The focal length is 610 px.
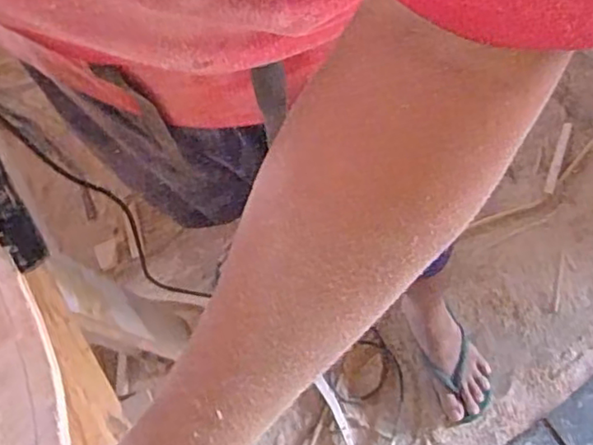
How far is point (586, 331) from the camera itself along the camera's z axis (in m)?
1.07

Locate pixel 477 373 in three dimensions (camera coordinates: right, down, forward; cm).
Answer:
(32.4, 26.9, 106.6)

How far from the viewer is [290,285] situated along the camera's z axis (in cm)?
23.0

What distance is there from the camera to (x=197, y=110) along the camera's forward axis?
480 millimetres

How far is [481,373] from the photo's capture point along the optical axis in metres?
1.07

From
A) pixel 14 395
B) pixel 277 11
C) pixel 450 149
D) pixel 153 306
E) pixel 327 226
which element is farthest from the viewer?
pixel 153 306

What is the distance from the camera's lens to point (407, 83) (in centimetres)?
20.5

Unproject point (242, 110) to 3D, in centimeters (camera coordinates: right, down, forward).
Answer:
(-3.9, -8.7, 48.2)

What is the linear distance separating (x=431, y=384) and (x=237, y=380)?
0.92 meters

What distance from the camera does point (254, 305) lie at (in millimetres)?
241

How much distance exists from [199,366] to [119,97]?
0.29m

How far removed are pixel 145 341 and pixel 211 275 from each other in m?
0.37

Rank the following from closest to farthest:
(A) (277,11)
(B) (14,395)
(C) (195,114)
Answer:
(A) (277,11)
(B) (14,395)
(C) (195,114)

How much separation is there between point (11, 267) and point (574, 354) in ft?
3.17

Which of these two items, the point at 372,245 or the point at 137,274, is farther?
the point at 137,274

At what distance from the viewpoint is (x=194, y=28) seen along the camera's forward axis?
0.31 metres

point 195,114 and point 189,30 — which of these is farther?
point 195,114

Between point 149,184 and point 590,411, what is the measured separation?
818 millimetres

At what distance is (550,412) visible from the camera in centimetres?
102.8

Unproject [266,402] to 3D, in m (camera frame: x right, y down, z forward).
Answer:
(-0.011, 0.073, 0.257)

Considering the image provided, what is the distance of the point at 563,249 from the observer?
1148 mm

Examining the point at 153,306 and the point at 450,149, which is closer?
the point at 450,149

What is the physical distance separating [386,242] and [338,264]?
2.0 centimetres
